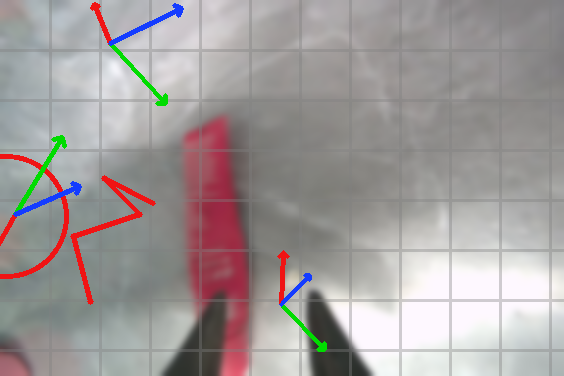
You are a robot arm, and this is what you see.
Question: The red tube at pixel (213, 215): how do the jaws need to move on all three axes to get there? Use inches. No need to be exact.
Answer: 1 inch to the left; 0 inches up; 2 inches forward

